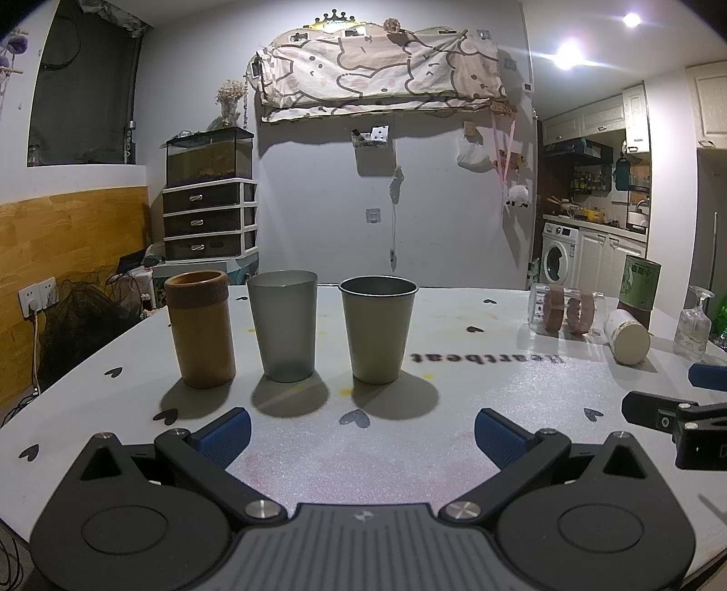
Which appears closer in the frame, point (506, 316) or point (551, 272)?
point (506, 316)

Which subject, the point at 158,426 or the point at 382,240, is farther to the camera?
the point at 382,240

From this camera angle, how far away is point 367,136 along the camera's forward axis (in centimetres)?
111.4

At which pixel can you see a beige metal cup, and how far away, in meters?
[378, 329], 0.339 meters

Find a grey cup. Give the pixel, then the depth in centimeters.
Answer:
[284,331], 34.4 centimeters

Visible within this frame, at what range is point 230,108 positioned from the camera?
1.019 m

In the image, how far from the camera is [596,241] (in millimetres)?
2098

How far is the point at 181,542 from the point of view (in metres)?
0.046

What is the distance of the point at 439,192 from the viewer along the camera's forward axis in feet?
3.970

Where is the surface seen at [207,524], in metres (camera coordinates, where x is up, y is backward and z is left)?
(-0.037, -0.052, 0.030)

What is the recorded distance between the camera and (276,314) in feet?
1.091

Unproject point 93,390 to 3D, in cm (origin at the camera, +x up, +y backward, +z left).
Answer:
(-7.3, -32.1, 33.7)

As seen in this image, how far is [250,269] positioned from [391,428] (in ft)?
3.588

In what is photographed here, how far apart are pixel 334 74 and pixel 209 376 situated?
48.24 inches

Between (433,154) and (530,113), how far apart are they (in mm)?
469

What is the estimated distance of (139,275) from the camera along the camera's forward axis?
103.1 cm

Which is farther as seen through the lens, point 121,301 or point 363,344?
point 121,301

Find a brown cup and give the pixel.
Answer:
(199, 334)

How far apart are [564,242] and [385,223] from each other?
7.125 ft

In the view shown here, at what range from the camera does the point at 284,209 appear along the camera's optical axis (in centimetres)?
126.2
